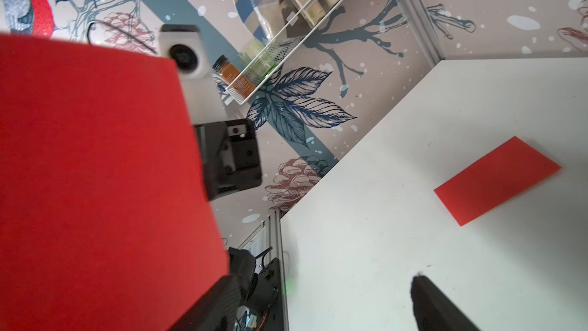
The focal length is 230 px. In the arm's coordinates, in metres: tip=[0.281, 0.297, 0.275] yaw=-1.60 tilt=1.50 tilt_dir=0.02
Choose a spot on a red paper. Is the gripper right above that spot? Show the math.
Red paper: pixel (513, 167)
Going straight down, the gripper lands: below the picture
Offset right in the picture: about 0.169 m
Offset up in the picture: about 0.226 m
Picture right, in the arm's axes = (cos(yaw), sin(yaw)) = (cos(-1.60), sin(-1.60)) = (-0.029, -1.000)
Picture up, in the arm's axes = (-sin(yaw), cos(yaw)) = (1.000, -0.029)
Move = offset right * picture right + offset up * picture up = 0.169 * (-0.029, -1.000) + 0.226 * (1.000, -0.029) = (0.221, -0.176) m
Goal = tip + move = (0.281, 0.297) + (0.221, -0.176) = (0.502, 0.121) m
Length of the move = sqrt(0.221^2 + (-0.176)^2) = 0.283 m
Lined up (within 0.02 m)? 0.283 >= 0.02, so no
